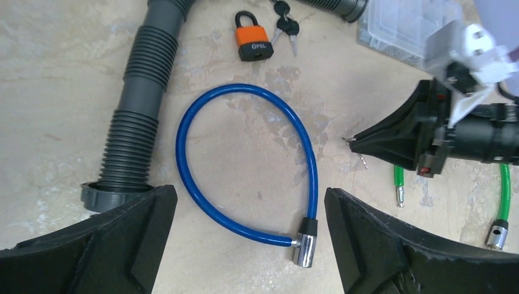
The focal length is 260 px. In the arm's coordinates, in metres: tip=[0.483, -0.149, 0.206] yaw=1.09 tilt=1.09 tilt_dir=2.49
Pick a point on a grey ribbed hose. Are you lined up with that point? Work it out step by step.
Grey ribbed hose: at (138, 123)
Going straight down, the gripper lands at: (208, 199)
Gap right in the picture ~ -0.080 m
Gap up in the picture ~ 0.072 m
Picture right, in the arm's axes = (cos(yaw), sin(yaw)) = (cos(1.09), sin(1.09)) = (0.462, 0.887)
Picture up, in the arm's axes = (-sin(yaw), cos(yaw)) = (-0.887, 0.462)
Move = gap right * picture right + gap up * picture up = -0.080 * (0.462, 0.887) + 0.072 * (-0.887, 0.462) = (-0.101, -0.038) m
New position = tip + move = (0.483, -0.149) + (-0.101, -0.038) = (0.382, -0.187) m
Length of the move = sqrt((-0.101)**2 + (-0.038)**2) = 0.108 m
Lined up (within 0.02 m)? 0.108 >= 0.02, so no
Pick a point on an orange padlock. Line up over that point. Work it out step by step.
Orange padlock: at (252, 43)
Going straight down, the gripper lands at: (208, 199)
Gap right in the picture ~ 0.043 m
Gap up in the picture ~ 0.204 m
Picture right, in the arm's axes = (cos(yaw), sin(yaw)) = (cos(1.09), sin(1.09)) = (0.462, 0.887)
Picture up, in the arm's axes = (-sin(yaw), cos(yaw)) = (-0.887, 0.462)
Move = gap right * picture right + gap up * picture up = 0.043 * (0.462, 0.887) + 0.204 * (-0.887, 0.462) = (-0.161, 0.132) m
New position = tip + move = (0.483, -0.149) + (-0.161, 0.132) = (0.322, -0.017) m
Length of the move = sqrt((-0.161)**2 + 0.132**2) = 0.208 m
Lined up before the move (within 0.02 m)? 0.208 >= 0.02, so no
